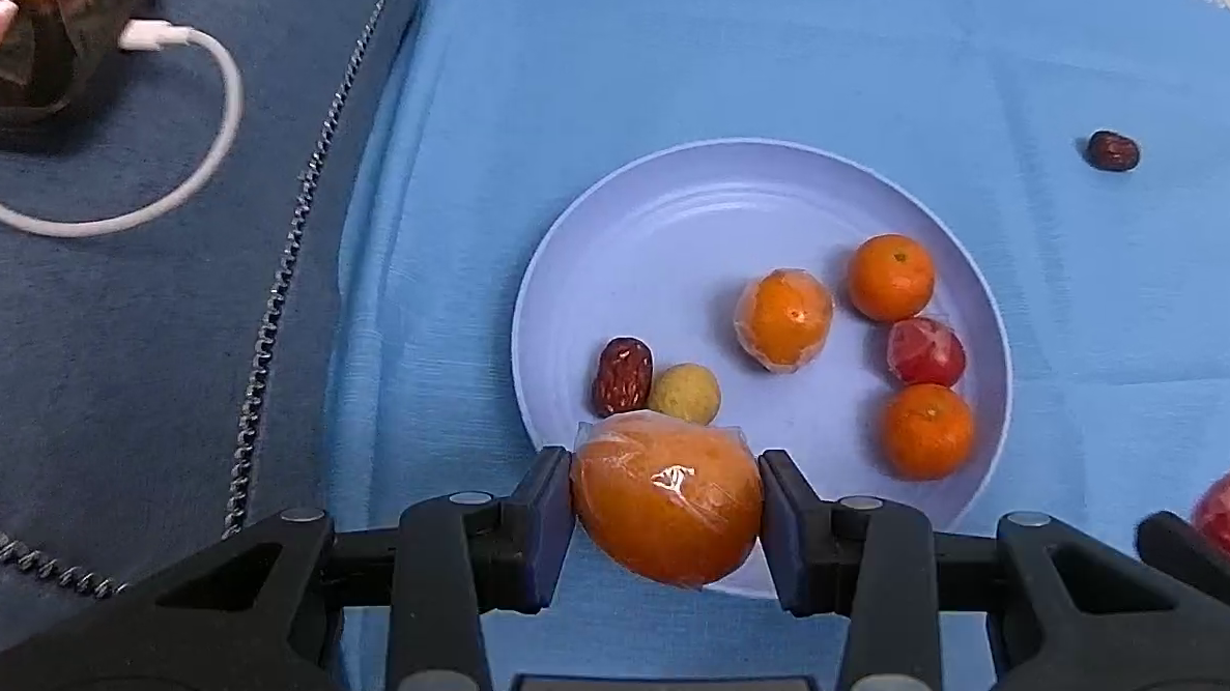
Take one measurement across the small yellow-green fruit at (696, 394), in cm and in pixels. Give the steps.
Physical size: about 2.6 cm
Edge pixels: (654, 381), (720, 402)
Apparent size = sqrt((720 - 654)^2 + (402 - 381)^2) = 69 px
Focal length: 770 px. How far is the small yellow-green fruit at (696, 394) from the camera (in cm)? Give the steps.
Depth = focal length * physical size / apparent size = 770 * 2.6 / 69 = 29.0 cm
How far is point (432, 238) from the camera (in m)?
0.328
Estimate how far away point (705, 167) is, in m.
0.342
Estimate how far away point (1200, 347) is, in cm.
33.0
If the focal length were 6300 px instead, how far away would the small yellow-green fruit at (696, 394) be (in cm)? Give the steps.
Depth = focal length * physical size / apparent size = 6300 * 2.6 / 69 = 237.4 cm
